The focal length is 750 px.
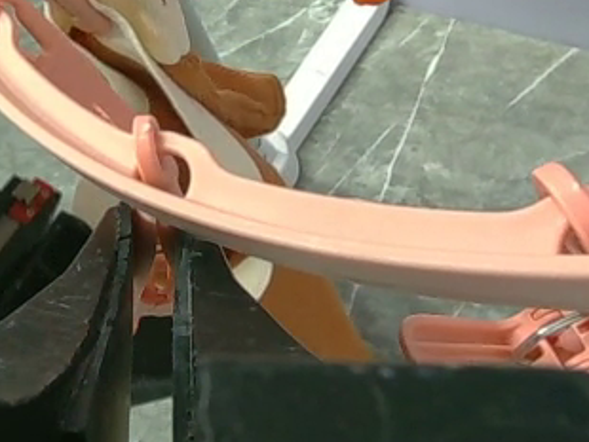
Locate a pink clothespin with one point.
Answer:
(158,262)

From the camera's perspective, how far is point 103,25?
181mm

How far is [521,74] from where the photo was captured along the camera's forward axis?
55.2 centimetres

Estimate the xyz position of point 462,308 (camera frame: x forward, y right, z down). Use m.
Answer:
(0.480, 0.100, 0.051)

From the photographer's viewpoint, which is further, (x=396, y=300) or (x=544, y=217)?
(x=396, y=300)

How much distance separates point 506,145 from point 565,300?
0.441 meters

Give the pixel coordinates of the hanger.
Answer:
[361, 224]

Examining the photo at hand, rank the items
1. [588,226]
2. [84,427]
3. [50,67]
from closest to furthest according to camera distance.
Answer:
[84,427] < [588,226] < [50,67]

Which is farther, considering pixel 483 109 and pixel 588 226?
pixel 483 109

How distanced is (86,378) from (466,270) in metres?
0.054

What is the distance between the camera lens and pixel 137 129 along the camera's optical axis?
0.416 feet

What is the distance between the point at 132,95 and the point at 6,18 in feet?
0.132

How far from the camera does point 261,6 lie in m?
0.659

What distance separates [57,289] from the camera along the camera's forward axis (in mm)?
99

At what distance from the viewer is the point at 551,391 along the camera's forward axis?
37 millimetres

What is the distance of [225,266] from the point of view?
0.109m

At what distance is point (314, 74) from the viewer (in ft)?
1.913

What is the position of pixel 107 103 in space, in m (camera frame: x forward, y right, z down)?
(0.163, -0.042, -0.026)

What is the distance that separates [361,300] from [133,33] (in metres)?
0.349
